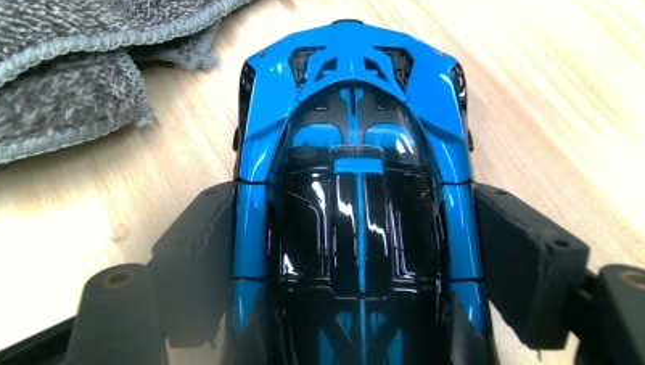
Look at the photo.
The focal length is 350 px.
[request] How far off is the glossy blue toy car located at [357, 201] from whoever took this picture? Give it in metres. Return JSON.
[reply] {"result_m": 0.072}
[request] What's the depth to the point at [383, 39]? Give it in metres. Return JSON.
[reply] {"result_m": 0.097}
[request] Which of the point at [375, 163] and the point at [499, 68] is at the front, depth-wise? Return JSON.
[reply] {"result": "point at [375, 163]"}
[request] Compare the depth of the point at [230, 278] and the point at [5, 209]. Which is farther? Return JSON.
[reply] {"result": "point at [5, 209]"}
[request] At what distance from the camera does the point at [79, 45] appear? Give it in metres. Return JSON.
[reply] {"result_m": 0.099}
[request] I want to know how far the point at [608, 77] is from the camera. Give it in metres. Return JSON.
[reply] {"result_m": 0.132}
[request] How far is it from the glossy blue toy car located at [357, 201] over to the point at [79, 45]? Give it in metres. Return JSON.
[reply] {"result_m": 0.093}
